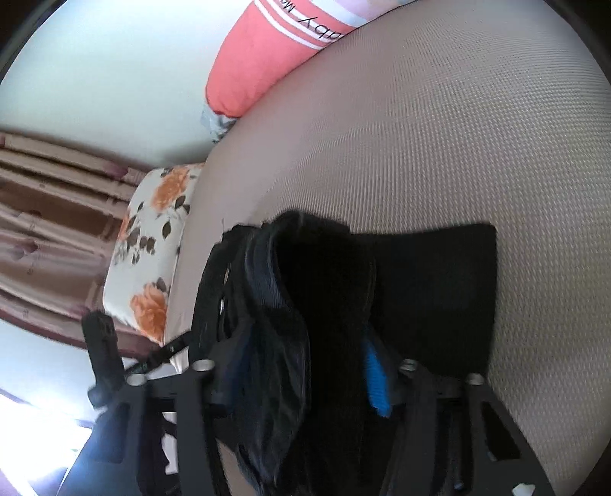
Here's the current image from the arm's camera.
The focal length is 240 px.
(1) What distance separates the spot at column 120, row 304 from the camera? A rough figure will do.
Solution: 0.61 metres
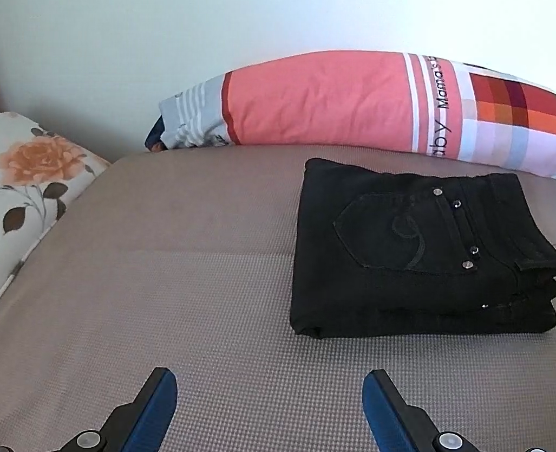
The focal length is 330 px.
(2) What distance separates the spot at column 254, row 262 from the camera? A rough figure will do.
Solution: 0.33 metres
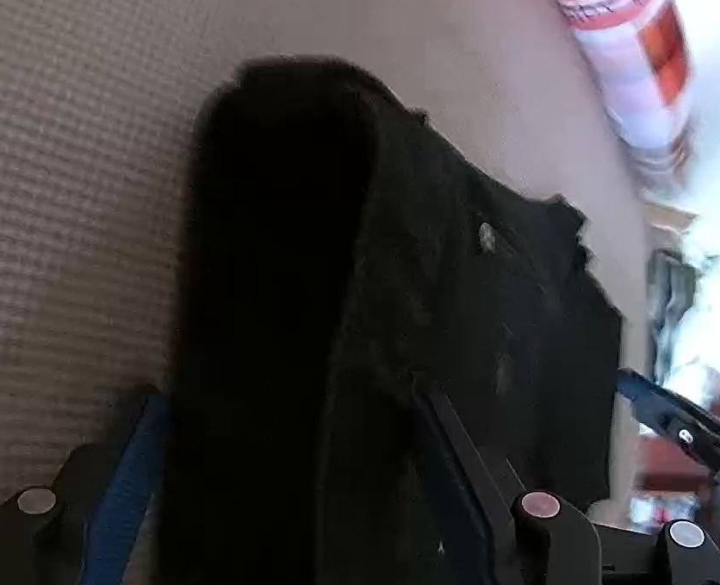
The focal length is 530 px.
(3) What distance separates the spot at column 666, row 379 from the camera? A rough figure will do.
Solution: 1.16 metres
